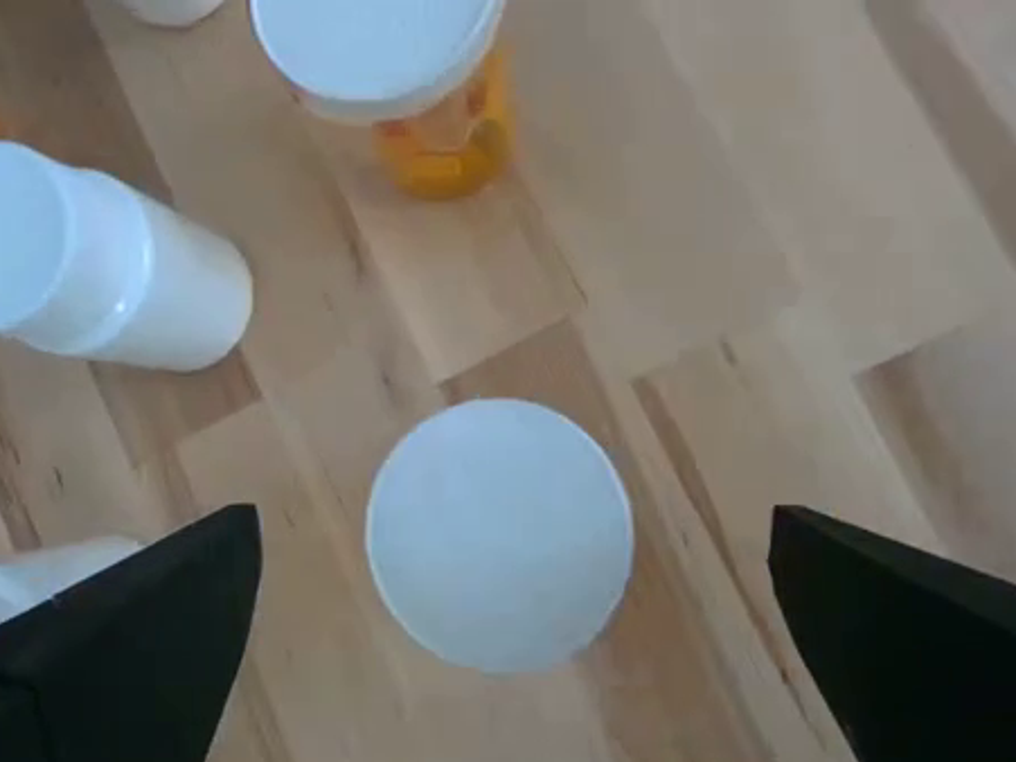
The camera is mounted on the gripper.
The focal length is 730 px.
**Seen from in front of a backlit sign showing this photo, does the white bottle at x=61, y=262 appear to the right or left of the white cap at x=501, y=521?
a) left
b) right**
a

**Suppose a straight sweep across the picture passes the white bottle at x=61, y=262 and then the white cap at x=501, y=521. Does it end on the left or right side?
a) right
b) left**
a

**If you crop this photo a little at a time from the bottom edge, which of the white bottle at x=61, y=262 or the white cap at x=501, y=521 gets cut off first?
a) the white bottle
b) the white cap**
b

